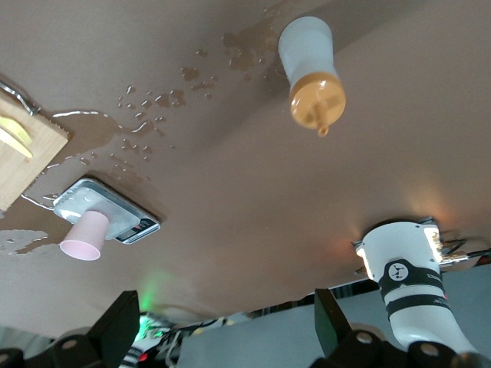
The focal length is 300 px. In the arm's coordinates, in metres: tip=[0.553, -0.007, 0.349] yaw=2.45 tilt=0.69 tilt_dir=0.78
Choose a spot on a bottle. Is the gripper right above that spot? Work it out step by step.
Bottle: pixel (317, 97)
Spot straight below the gripper: (257, 46)
Offset right in the image ≈ 0.065 m
Offset up in the image ≈ 0.015 m, ignoring height (the point only appears below the landing spot because of the viewpoint)
Image right, in the arm's axes = (cos(yaw), sin(yaw)) = (cos(2.45), sin(2.45)) = (-0.770, 0.638)
Image up, in the arm's axes = (-sin(yaw), cos(yaw)) = (-0.638, -0.770)
Move = offset right × image right + offset up × image up = 0.065 × (-0.770, 0.638) + 0.015 × (-0.638, -0.770) = (-0.060, 0.030) m
Target = tip + move = (0.553, -0.007) + (-0.060, 0.030) = (0.493, 0.023) m
Distance to move = √((-0.060)² + 0.030²) = 0.067 m
Lined up (within 0.02 m)? 0.067 ≥ 0.02, so no
